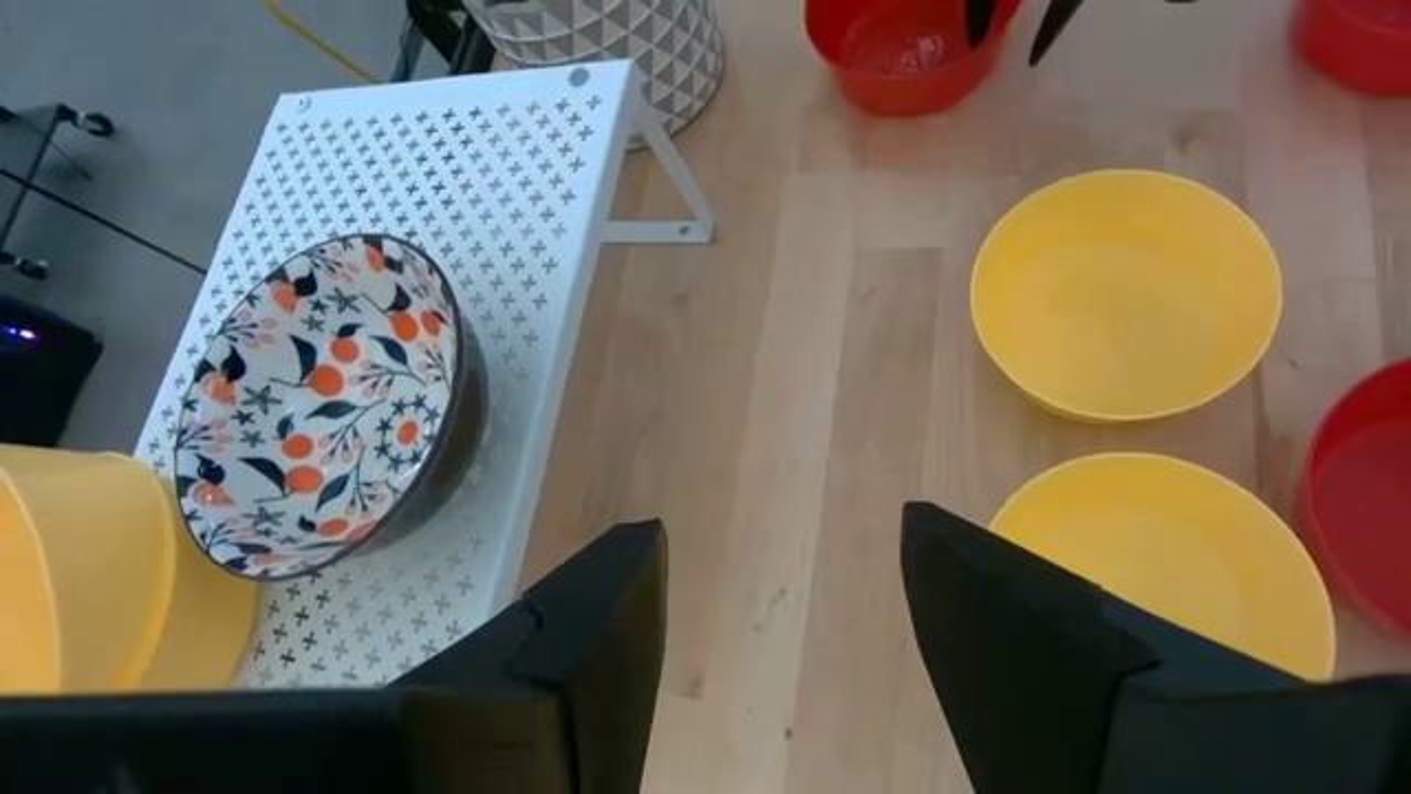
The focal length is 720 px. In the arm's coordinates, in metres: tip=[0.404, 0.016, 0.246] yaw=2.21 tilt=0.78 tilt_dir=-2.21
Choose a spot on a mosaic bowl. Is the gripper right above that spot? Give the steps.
Mosaic bowl: pixel (331, 422)
Spot straight below the gripper: (887, 646)
Offset right in the picture ≈ -0.193 m
Offset up in the picture ≈ 0.075 m
Picture right, in the arm's axes = (cos(yaw), sin(yaw)) = (cos(2.21), sin(2.21)) = (-0.597, 0.803)
Picture up, in the arm's axes = (-sin(yaw), cos(yaw)) = (-0.803, -0.597)
Move = offset right × picture right + offset up × picture up = -0.193 × (-0.597, 0.803) + 0.075 × (-0.803, -0.597) = (0.055, -0.200) m
Target = tip + move = (0.404, 0.016) + (0.055, -0.200) = (0.459, -0.184) m
Distance to move = √(0.055² + (-0.200)²) = 0.207 m
Lined up (within 0.02 m)? 0.207 ≥ 0.02, so no
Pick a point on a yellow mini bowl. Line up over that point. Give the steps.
Yellow mini bowl: pixel (1125, 279)
Spot straight below the gripper: (887, 646)
Offset right in the picture ≈ 0.134 m
Offset up in the picture ≈ 0.169 m
Picture right, in the arm's axes = (cos(yaw), sin(yaw)) = (cos(2.21), sin(2.21)) = (-0.597, 0.803)
Picture up, in the arm's axes = (-sin(yaw), cos(yaw)) = (-0.803, -0.597)
Move = offset right × picture right + offset up × picture up = 0.134 × (-0.597, 0.803) + 0.169 × (-0.803, -0.597) = (-0.216, 0.007) m
Target = tip + move = (0.404, 0.016) + (-0.216, 0.007) = (0.188, 0.023) m
Distance to move = √((-0.216)² + 0.007²) = 0.216 m
Lined up before the move (within 0.02 m)? 0.216 ≥ 0.02, so no
